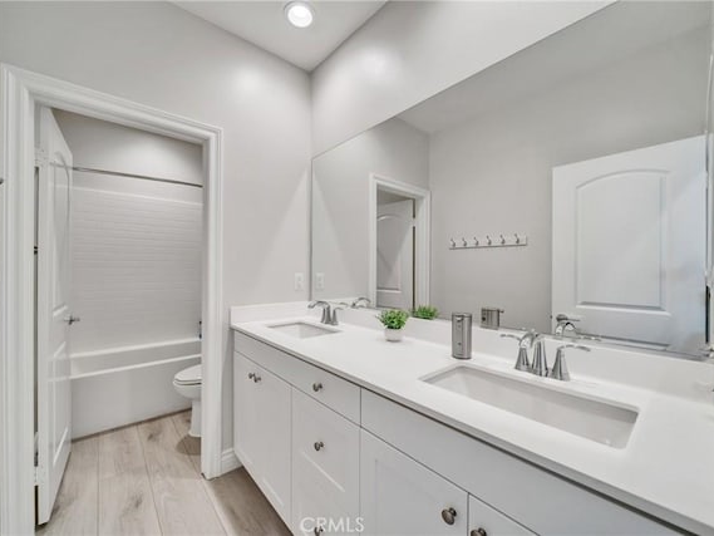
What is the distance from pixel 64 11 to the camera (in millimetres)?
1362

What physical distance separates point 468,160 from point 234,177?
1.32 meters

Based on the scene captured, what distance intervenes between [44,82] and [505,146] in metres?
1.94

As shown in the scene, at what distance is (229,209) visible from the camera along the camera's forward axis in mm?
1857

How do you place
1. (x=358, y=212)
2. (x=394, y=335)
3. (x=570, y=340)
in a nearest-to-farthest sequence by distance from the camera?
(x=570, y=340), (x=394, y=335), (x=358, y=212)

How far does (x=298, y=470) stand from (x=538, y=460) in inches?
38.6

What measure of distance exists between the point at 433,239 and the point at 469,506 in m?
1.04

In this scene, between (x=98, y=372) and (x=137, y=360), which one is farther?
(x=137, y=360)

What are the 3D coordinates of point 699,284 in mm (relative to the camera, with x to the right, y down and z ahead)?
(910, 43, 884)

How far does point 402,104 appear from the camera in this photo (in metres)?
1.63

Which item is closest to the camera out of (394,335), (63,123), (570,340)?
(570,340)

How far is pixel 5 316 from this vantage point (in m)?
1.21

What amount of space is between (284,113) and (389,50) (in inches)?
31.7

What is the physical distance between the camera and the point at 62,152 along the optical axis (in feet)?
5.61

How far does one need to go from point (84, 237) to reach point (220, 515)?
2372mm

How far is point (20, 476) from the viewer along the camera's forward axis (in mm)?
1259

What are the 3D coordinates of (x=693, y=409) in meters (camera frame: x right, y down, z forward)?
(0.82, 0.35, 0.81)

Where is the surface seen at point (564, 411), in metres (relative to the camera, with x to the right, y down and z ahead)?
(0.59, 0.41, 0.93)

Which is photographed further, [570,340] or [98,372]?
[98,372]

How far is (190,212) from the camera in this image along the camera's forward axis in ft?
10.1

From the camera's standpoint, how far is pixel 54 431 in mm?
1508

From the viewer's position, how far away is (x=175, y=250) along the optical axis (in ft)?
9.83
